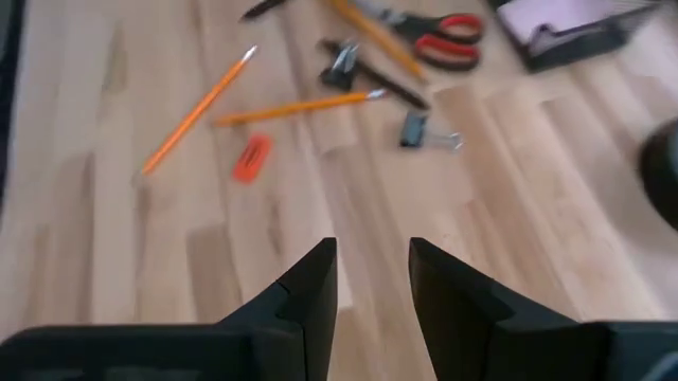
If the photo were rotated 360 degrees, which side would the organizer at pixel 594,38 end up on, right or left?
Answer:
Right
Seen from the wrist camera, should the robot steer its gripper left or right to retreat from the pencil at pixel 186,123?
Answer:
Right
